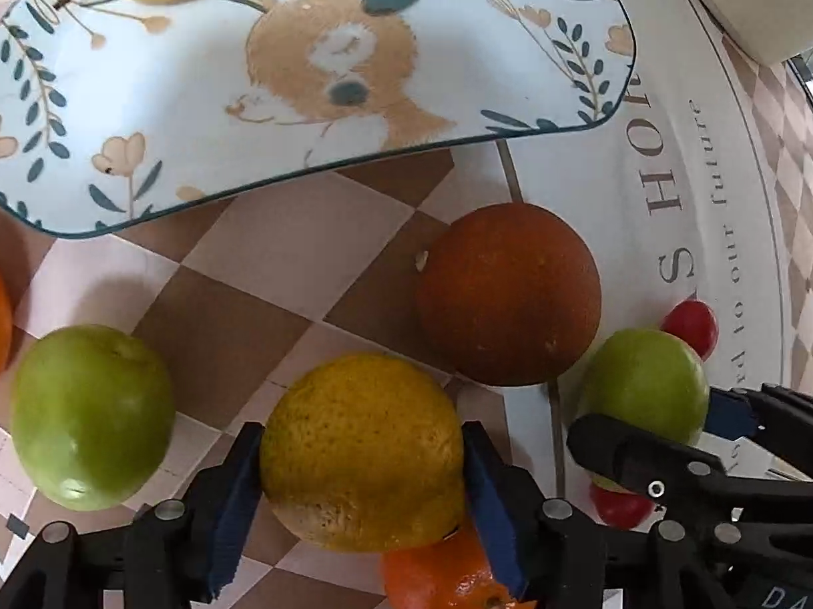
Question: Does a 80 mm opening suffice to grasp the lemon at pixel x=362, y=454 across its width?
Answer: yes

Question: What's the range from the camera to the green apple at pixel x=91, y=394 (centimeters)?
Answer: 8.6

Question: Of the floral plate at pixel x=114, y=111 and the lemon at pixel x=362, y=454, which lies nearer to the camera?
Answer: lemon

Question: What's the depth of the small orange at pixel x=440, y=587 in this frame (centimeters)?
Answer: 10.1

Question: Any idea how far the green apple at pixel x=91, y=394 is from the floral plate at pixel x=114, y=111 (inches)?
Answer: 3.9

